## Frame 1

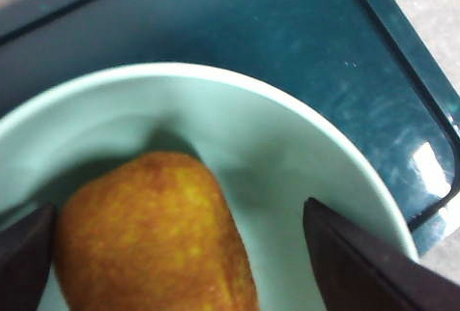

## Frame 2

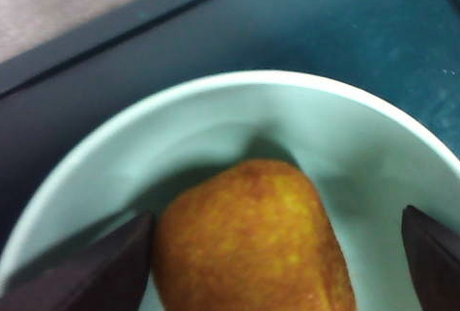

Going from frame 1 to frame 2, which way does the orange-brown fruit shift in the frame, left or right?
right

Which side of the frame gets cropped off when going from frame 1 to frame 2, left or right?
right

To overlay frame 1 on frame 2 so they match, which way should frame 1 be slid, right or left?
right

